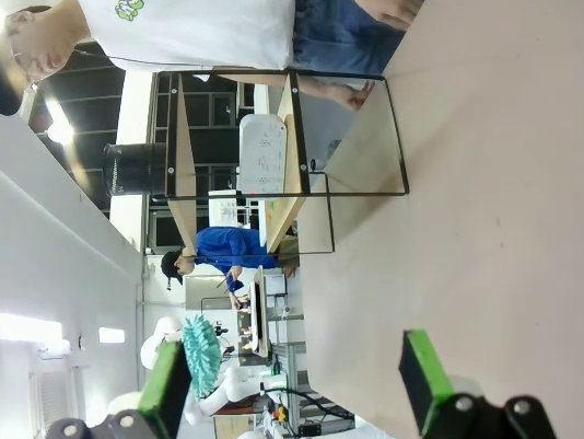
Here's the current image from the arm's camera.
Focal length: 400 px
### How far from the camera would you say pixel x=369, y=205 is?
Roughly 70.8 cm.

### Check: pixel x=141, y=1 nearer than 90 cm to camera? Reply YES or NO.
YES

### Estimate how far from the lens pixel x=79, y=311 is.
The camera is 329.3 cm from pixel x=79, y=311.

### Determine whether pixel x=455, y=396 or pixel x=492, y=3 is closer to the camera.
The nearer one is pixel x=455, y=396.

